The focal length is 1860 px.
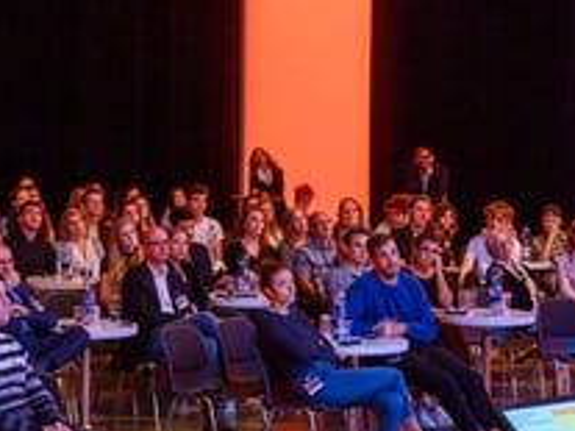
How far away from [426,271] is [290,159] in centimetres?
786

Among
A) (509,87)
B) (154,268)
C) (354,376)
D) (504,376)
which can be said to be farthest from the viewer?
(509,87)

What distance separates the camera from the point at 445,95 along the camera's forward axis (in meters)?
17.6

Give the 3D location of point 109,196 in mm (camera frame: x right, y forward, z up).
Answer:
(-1902, 19859, 208)

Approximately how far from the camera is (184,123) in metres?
19.3

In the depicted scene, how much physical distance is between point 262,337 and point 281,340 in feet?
0.38

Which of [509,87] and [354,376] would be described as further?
[509,87]

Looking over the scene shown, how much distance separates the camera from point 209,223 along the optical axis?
44.1 feet

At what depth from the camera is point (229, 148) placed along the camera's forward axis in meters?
19.0

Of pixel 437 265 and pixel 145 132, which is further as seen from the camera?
pixel 145 132

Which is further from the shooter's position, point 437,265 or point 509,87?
point 509,87

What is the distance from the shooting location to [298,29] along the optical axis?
18.8 meters

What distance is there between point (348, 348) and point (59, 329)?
153cm

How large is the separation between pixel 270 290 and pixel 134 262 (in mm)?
2397

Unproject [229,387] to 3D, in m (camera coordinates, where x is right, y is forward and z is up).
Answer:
(-0.28, 8.95, -0.83)

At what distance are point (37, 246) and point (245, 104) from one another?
7310mm

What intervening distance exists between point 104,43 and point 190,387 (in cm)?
1131

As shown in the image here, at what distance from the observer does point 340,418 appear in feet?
35.7

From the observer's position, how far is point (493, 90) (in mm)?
17455

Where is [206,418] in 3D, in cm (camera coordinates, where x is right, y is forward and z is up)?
(-46, 1049, -115)

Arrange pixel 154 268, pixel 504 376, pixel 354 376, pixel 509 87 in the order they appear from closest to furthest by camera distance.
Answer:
1. pixel 354 376
2. pixel 154 268
3. pixel 504 376
4. pixel 509 87

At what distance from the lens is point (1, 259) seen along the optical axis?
9.07 m

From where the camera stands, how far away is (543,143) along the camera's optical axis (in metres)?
17.2
